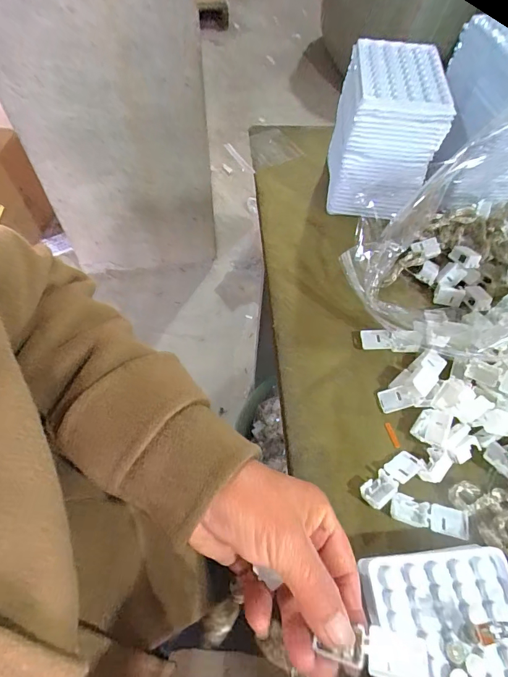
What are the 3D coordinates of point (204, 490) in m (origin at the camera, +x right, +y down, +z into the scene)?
(-0.027, 0.083, 0.214)

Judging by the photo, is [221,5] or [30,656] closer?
[30,656]

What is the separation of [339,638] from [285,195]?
43.4 cm

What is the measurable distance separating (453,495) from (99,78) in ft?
2.940

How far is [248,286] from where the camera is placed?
4.103 ft

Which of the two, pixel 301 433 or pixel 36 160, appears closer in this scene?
pixel 301 433

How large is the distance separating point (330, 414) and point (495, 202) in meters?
0.329

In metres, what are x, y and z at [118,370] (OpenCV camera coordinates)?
(-0.088, 0.021, 0.256)

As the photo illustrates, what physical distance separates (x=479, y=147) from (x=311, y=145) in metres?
0.212

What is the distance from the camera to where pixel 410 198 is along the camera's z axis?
1.408 ft

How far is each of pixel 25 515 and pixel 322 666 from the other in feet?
0.538

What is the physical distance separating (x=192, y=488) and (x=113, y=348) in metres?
0.110

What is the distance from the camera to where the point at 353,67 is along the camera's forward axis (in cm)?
40.3

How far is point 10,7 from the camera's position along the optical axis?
678 mm

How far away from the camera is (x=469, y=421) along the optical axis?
31.5 cm

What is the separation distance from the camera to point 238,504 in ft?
0.702

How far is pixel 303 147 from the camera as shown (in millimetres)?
526

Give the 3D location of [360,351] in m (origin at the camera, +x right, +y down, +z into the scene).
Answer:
(0.101, 0.012, 0.371)

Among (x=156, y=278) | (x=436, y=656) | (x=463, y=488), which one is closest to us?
(x=436, y=656)

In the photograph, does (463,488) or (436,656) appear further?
(463,488)

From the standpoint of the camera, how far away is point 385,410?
0.342 meters

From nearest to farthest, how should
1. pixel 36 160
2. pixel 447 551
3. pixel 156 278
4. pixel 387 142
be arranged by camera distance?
pixel 447 551, pixel 387 142, pixel 36 160, pixel 156 278

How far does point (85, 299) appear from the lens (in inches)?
11.52
